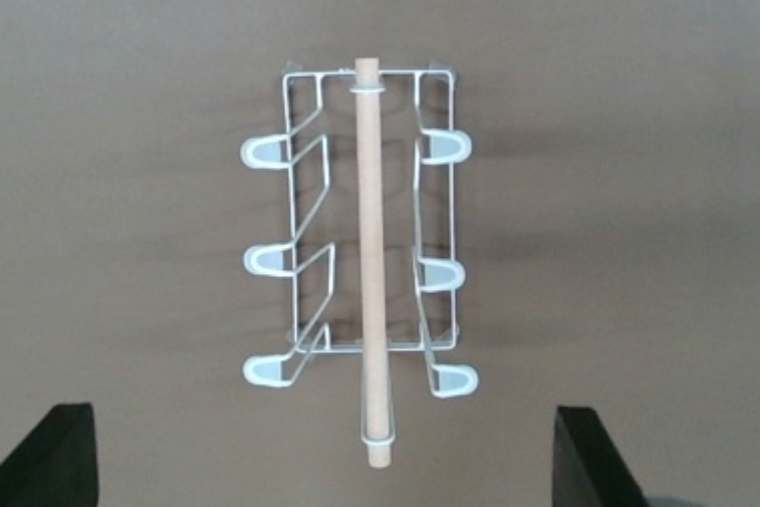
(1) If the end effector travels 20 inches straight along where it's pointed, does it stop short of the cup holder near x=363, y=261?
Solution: No
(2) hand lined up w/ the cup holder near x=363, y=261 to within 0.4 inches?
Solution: No
